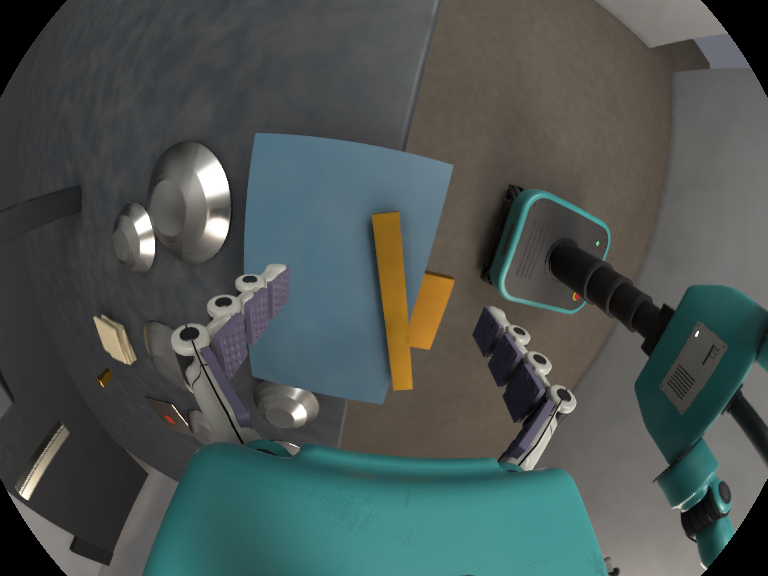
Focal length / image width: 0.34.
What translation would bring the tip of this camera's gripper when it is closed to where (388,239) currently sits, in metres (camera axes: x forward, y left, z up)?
(0.043, -0.002, 0.045)

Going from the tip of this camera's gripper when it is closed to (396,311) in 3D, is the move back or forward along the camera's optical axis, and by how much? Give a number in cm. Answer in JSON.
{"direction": "forward", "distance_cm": 6.9}

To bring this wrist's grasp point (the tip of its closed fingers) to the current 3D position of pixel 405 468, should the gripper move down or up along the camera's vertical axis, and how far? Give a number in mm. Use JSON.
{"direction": "down", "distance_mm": 27}

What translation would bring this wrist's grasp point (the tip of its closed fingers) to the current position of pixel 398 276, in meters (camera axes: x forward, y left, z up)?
(0.056, -0.010, 0.018)

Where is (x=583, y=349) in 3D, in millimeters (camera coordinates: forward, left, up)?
(1414, -1415, -436)

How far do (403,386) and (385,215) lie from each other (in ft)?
0.568

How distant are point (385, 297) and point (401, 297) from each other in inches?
0.52

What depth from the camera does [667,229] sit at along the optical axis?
902mm

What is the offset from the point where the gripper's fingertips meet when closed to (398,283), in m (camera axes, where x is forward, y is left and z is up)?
(0.058, -0.010, 0.012)

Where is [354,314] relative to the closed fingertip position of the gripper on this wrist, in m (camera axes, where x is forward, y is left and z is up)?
(0.082, 0.028, -0.015)

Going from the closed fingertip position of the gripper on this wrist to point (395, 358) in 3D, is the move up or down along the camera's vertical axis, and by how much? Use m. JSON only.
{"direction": "down", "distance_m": 0.059}

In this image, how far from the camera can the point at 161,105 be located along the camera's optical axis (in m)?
0.182

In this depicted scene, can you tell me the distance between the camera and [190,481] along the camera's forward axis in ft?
0.080

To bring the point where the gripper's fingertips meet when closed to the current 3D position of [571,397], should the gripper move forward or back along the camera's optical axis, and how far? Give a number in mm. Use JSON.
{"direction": "back", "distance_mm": 69}

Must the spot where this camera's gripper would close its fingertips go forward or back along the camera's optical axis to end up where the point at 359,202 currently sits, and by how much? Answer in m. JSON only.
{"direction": "forward", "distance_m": 0.041}

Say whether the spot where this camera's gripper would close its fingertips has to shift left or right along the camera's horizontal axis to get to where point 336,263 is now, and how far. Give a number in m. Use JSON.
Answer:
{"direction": "left", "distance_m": 0.041}

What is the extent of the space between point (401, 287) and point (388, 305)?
0.064 feet

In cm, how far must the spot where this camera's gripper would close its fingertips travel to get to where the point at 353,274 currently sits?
7.4

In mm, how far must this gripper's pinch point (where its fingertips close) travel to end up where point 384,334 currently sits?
98

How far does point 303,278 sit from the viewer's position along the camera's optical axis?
217mm
